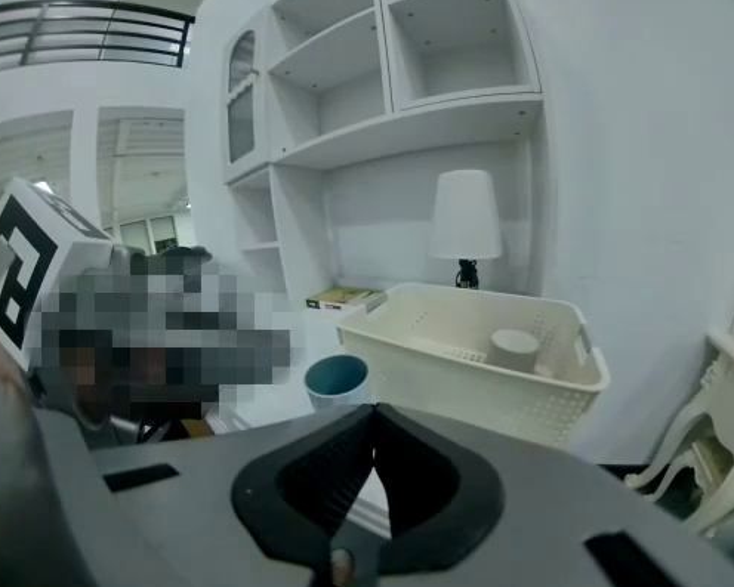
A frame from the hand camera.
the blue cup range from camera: 29.4cm
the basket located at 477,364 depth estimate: 21.2cm
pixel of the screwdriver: not in the image
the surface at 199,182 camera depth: 137.6cm
